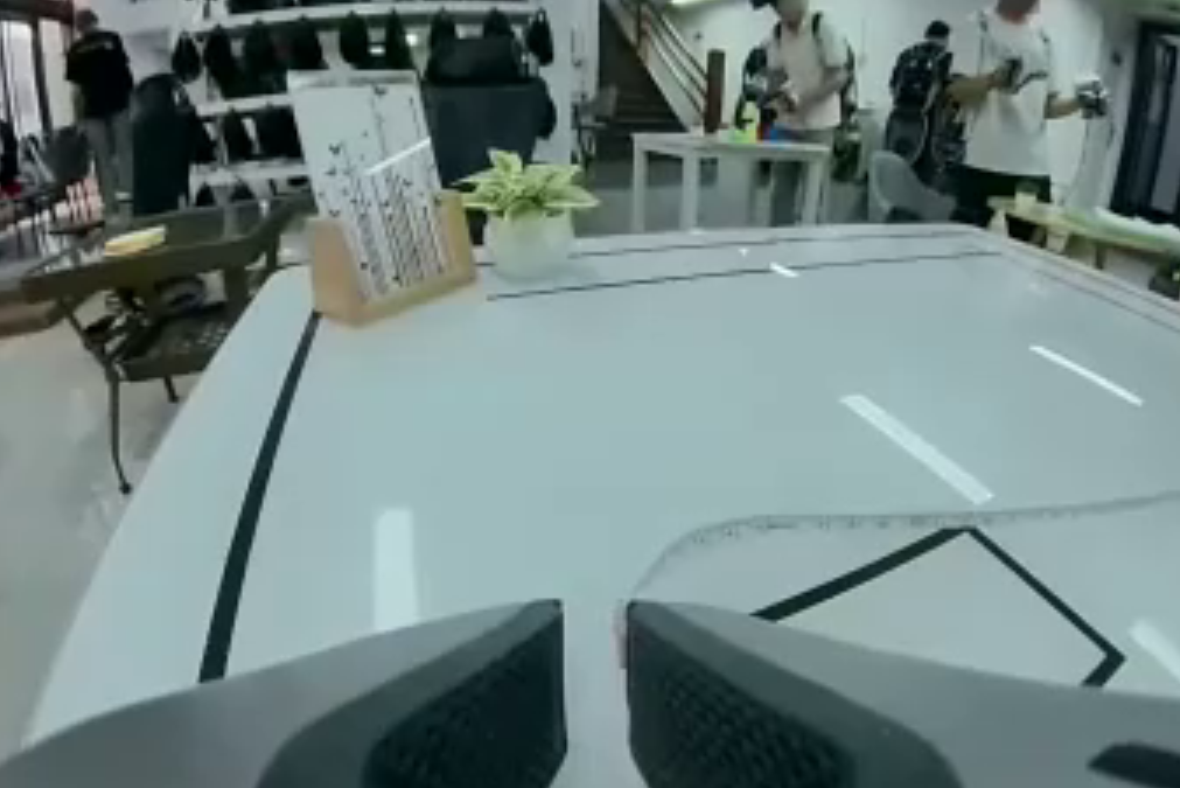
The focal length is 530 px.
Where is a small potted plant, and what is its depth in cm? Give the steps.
Pixel: (526, 208)
Endpoints: (489, 228), (580, 183)
Size in the image = sqrt((580 - 489)^2 + (228 - 183)^2) = 102 px
True size ≈ 6.5 cm
Depth = focal length * true size / size in the image = 530 * 6.5 / 102 = 33.8 cm
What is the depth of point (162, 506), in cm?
15.1
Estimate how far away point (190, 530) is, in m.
0.143
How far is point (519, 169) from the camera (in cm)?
34.3
